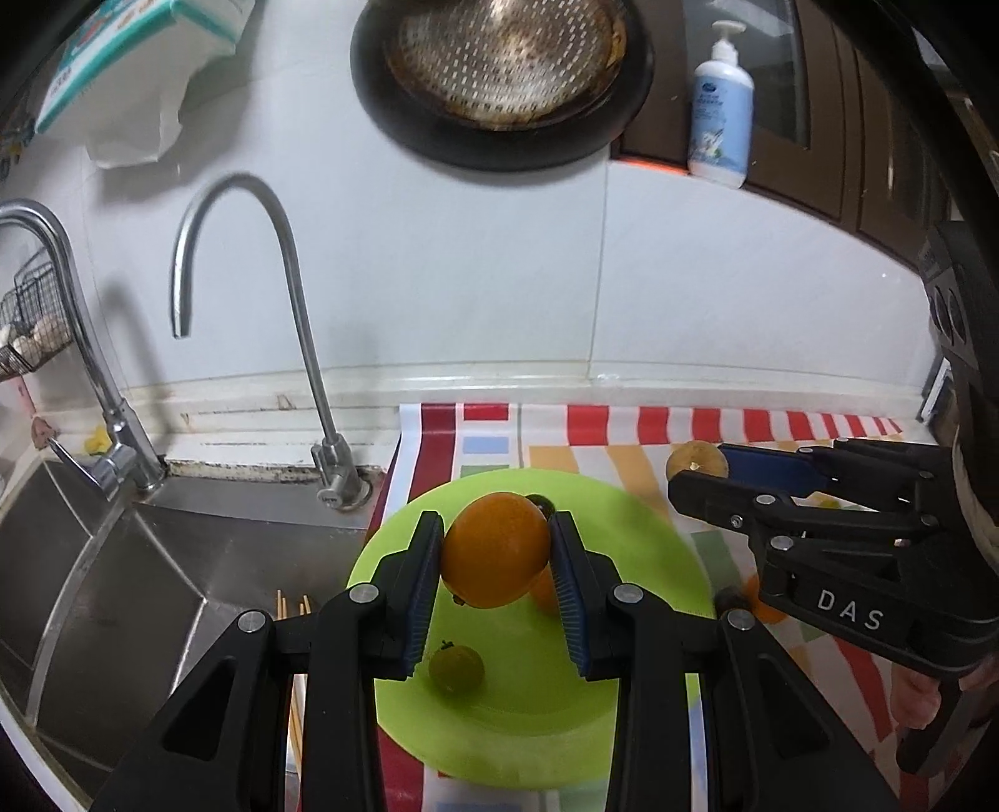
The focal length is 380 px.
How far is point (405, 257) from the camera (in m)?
0.292
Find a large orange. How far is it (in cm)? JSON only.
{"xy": [494, 551], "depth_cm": 10.2}
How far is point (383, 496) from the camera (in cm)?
30.0
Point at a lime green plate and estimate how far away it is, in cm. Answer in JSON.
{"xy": [539, 726], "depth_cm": 14.9}
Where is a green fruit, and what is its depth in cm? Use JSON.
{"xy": [456, 666], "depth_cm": 16.2}
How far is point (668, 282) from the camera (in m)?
0.306
